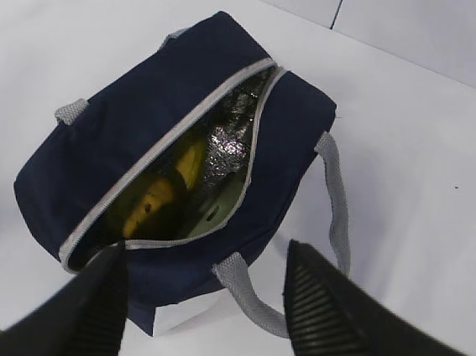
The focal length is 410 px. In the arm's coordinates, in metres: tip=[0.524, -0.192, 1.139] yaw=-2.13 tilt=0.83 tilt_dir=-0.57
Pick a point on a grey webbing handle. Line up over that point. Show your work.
Grey webbing handle: pixel (232, 271)
Spot straight below the gripper: (195, 336)
Offset right in the image ~ 0.021 m
Offset up in the image ~ 0.025 m
Image right, in the arm's axes = (cos(yaw), sin(yaw)) = (cos(-2.13), sin(-2.13)) = (-0.531, -0.848)
Image up, in the arm's axes = (-sin(yaw), cos(yaw)) = (0.848, -0.531)
Move = offset right * image right + offset up * image up = 0.021 * (-0.531, -0.848) + 0.025 * (0.848, -0.531) = (0.010, -0.031) m
Target = tip + move = (0.524, -0.192) + (0.010, -0.031) = (0.534, -0.223) m
Length of the move = sqrt(0.010**2 + (-0.031)**2) = 0.033 m
Lined up before moving (within 0.02 m)? 0.033 >= 0.02, so no
